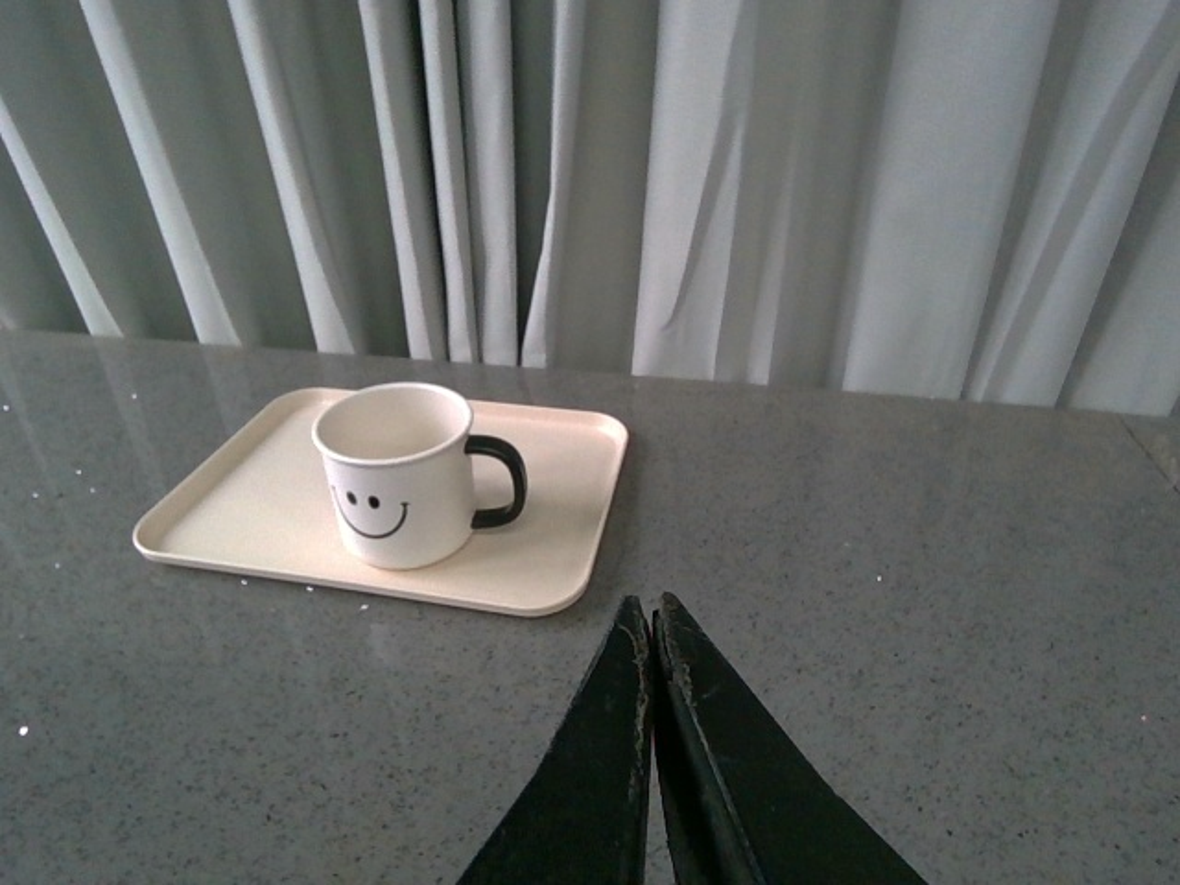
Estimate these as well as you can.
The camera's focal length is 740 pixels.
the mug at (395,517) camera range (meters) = 0.429
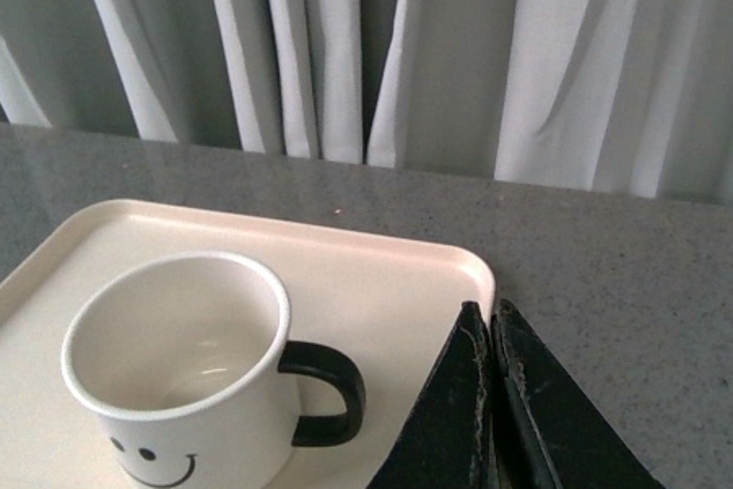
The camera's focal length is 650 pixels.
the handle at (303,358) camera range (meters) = 0.278
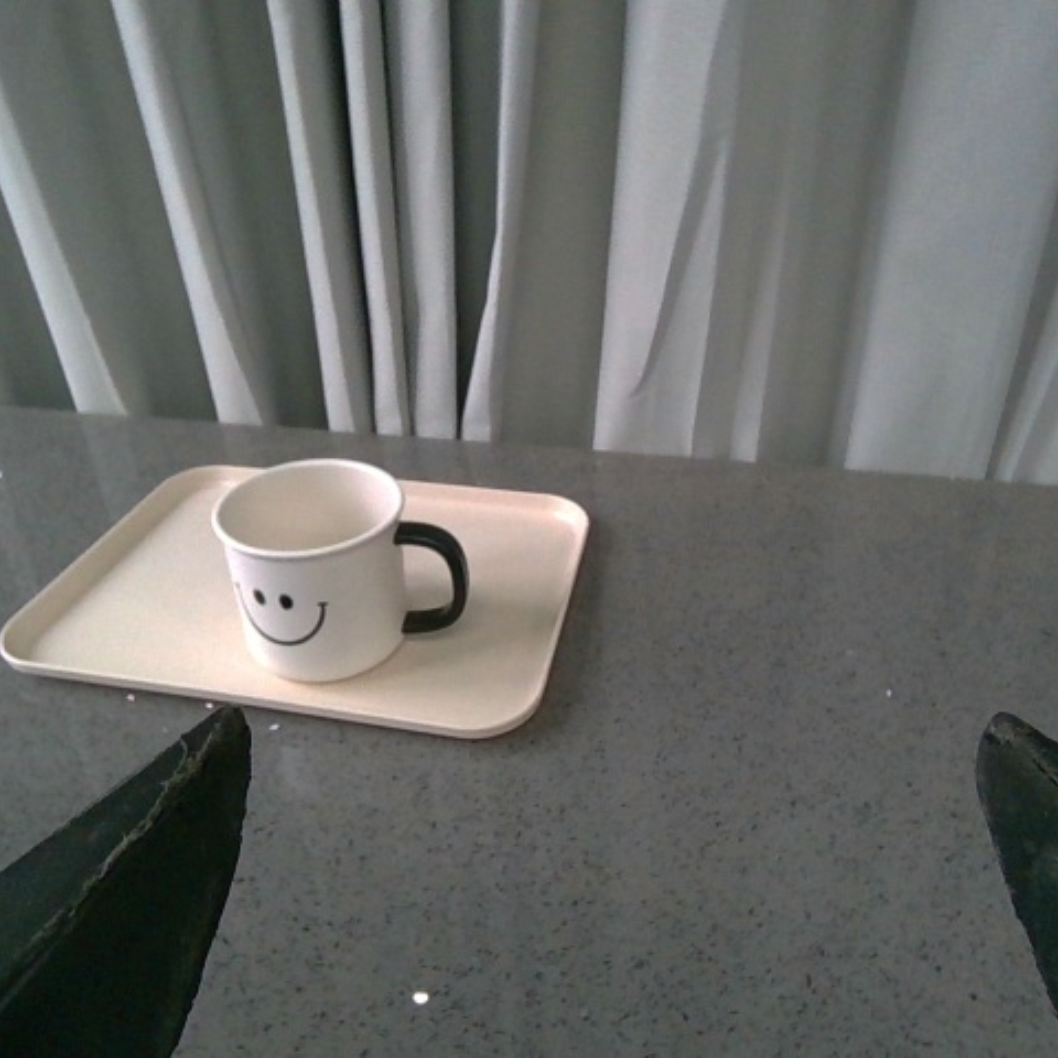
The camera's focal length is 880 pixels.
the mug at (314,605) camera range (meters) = 0.425
